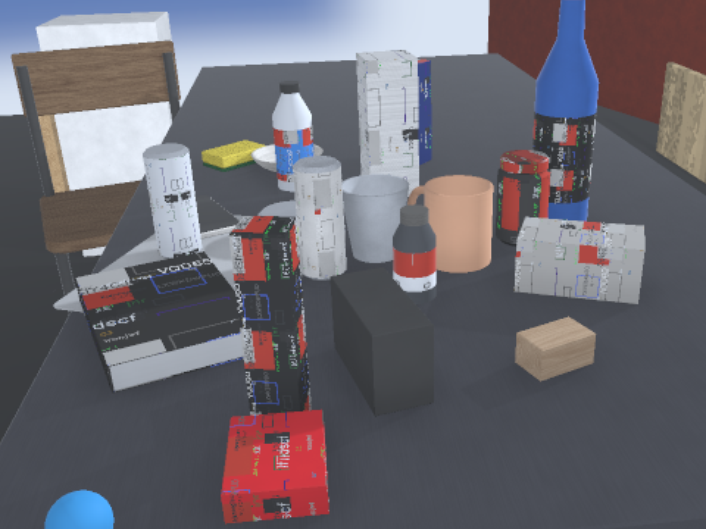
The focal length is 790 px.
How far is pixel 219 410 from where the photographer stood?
2.221 ft

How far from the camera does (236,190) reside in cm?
121.4

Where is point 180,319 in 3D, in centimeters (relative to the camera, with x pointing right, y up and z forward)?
(-16.7, -5.4, 76.9)

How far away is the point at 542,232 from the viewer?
0.84 m

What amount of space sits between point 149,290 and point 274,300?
0.29 metres

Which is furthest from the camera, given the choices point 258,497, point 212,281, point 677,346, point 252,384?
point 212,281

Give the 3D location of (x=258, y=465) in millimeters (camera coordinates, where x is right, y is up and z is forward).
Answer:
(-68, -144, 566)

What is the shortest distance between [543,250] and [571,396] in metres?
0.20

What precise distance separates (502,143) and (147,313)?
2.668 ft

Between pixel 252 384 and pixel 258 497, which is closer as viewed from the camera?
pixel 258 497

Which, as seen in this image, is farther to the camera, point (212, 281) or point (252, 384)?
point (212, 281)

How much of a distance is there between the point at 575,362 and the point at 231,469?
326 mm

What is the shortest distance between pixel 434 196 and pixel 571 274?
175mm

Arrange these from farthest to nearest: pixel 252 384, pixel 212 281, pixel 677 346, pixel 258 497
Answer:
1. pixel 212 281
2. pixel 677 346
3. pixel 252 384
4. pixel 258 497

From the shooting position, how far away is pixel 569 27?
36.30 inches

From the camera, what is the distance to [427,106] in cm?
127.0

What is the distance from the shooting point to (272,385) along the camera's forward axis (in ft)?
2.04

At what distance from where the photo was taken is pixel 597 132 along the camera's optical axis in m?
1.43

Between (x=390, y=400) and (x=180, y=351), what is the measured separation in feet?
0.67

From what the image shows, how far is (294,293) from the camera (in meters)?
0.60

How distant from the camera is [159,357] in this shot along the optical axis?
2.349ft

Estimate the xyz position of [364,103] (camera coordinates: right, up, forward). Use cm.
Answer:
(1.6, 22.7, 111.0)
